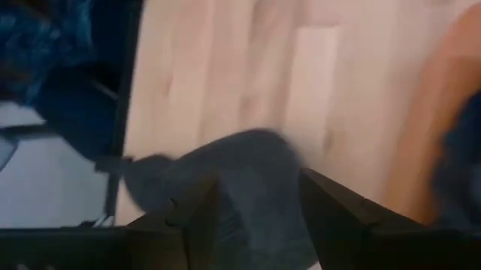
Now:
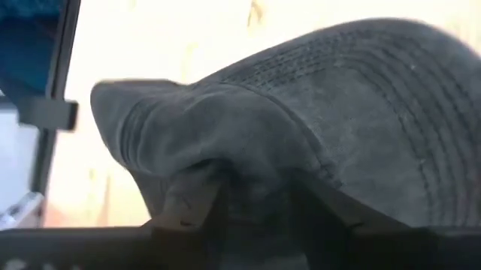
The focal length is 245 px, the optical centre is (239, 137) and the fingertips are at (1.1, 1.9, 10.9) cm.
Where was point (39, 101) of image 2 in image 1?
[108, 157]
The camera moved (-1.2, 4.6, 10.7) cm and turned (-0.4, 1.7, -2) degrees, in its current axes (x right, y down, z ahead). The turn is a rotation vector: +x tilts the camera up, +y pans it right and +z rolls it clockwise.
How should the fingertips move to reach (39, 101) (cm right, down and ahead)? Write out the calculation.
Same point in image 1: (108, 157)
Lens distortion: small
Corrected for the turn = (108, 157) rotated by (0.4, -1.7, 2) degrees = (98, 151)
Parallax in x = 98 - 39 = 59 px
Pixels from centre = 98 - 239 = -141 px
Depth = (focal length * move right - pixels from centre * move ahead) / parallax = (245 * (-1.2) - (-141) * 10.7) / 59 = (-294 - (-1508.7)) / 59 = 1214.7 / 59 = 20.6 cm
Right of the camera ≈ -17.1 cm
Down from the camera ≈ -3.1 cm
Offset = (right, down, depth) - fingertips = (-17.1, -3.1, 20.6) - (1.1, 1.9, 10.9) = (-18.2, -5.0, 9.7) cm
Between the fingers? no
